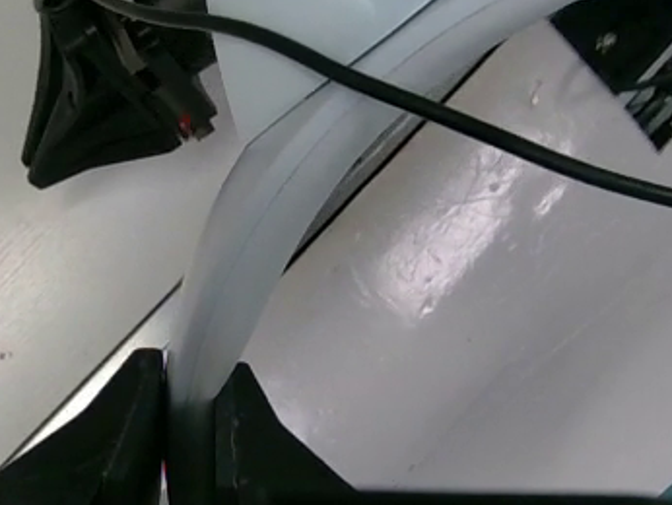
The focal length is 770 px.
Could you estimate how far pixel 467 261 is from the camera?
0.514 m

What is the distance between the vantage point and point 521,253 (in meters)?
0.525

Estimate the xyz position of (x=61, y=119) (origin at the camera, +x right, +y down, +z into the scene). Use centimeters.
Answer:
(-12.5, -6.1, 33.6)

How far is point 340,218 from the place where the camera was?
49.2 centimetres

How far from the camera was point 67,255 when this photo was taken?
1.468ft

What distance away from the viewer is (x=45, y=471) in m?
0.082

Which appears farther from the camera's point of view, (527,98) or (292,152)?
(527,98)

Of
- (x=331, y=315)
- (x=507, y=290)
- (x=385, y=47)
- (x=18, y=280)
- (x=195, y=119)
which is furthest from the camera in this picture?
(x=507, y=290)

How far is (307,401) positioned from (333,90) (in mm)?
384

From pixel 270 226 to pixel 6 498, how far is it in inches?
2.41

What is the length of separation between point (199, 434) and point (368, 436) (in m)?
0.381

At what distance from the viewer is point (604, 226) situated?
21.41 inches

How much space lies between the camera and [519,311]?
524 mm

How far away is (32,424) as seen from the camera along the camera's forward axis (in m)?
0.437

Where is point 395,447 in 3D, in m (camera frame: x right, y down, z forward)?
(0.037, 0.126, 0.496)

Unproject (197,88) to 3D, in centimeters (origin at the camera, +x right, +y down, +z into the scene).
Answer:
(-6.1, -7.2, 33.1)

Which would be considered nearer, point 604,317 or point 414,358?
point 414,358

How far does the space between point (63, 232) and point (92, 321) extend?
57mm

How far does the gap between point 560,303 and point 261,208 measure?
443 mm

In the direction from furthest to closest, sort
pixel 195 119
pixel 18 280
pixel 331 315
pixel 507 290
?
pixel 507 290 > pixel 331 315 > pixel 18 280 > pixel 195 119

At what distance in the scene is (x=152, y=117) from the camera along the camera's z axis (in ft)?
1.141

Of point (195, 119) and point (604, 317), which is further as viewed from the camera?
point (604, 317)

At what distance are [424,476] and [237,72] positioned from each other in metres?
0.418
